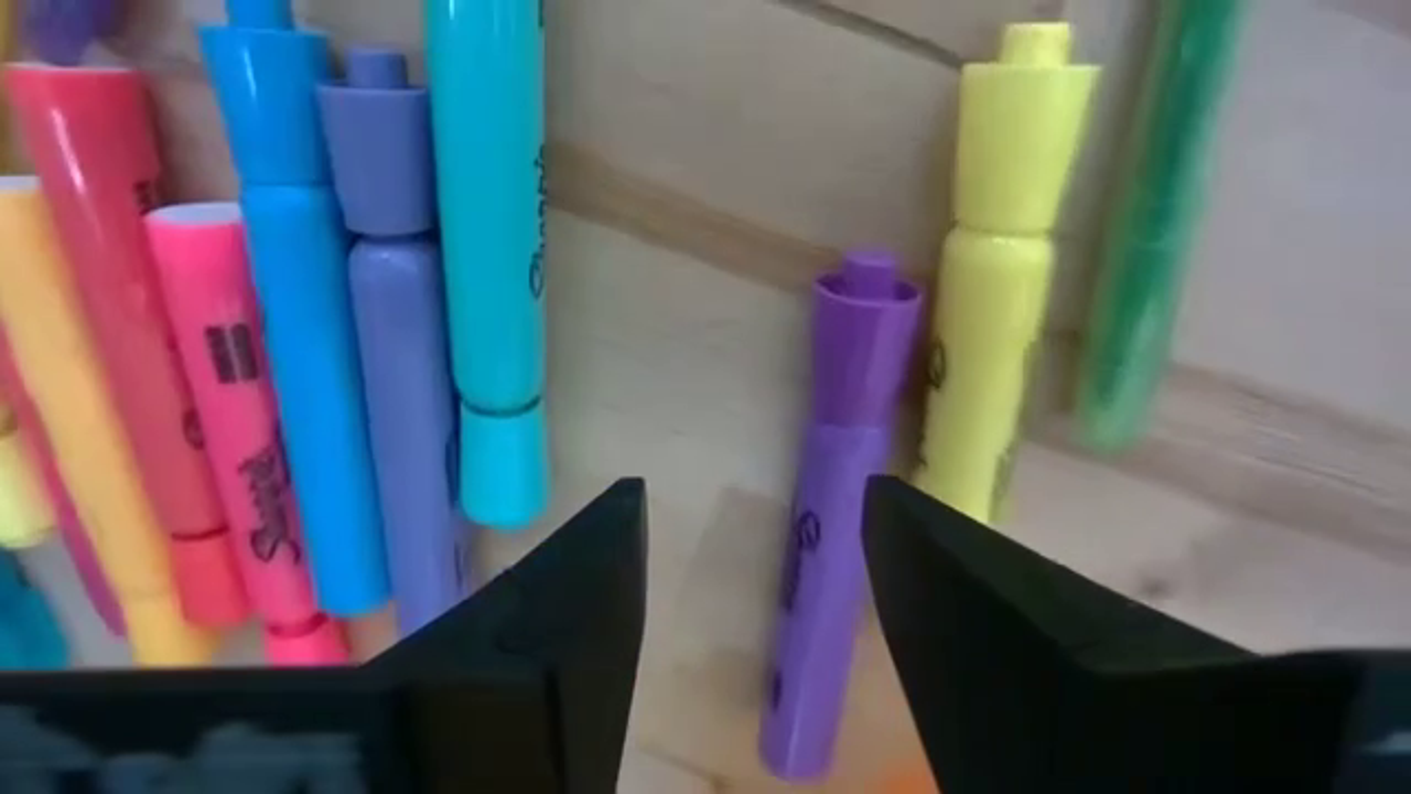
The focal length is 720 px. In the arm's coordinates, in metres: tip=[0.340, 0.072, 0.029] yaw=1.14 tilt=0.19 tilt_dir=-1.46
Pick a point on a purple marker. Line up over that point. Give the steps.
Purple marker: at (830, 519)
Where the gripper would land: (785, 411)
Error right in the image: about 0.010 m
Error up in the image: about -0.017 m
Image right, in the arm's axes = (cos(yaw), sin(yaw)) = (cos(1.14), sin(1.14)) = (0.418, 0.909)
Image up, in the arm's axes = (-sin(yaw), cos(yaw)) = (-0.909, 0.418)
Move = error right * image right + error up * image up = 0.010 * (0.418, 0.909) + (-0.017) * (-0.909, 0.418) = (0.020, 0.002) m
New position = tip + move = (0.340, 0.072) + (0.020, 0.002) = (0.360, 0.074) m
Length of the move = sqrt(0.020^2 + 0.002^2) = 0.02010 m
Lined up before moving (within 0.02 m)? 0.02010 >= 0.02, so no
